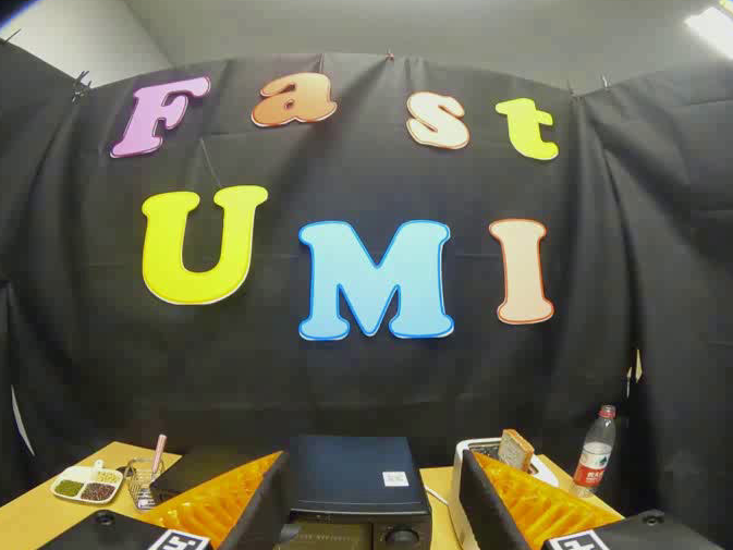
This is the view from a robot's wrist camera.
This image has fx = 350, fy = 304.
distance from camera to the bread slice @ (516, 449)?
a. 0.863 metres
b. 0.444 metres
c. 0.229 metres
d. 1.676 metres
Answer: b
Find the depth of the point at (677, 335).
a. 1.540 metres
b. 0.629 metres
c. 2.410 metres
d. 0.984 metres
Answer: b
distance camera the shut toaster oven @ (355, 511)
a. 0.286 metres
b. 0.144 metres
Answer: a
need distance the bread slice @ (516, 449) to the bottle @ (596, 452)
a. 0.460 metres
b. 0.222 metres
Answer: b
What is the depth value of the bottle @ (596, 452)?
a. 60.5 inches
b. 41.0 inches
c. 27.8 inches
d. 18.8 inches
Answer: d
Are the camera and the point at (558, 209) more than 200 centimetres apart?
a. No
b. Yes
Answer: a
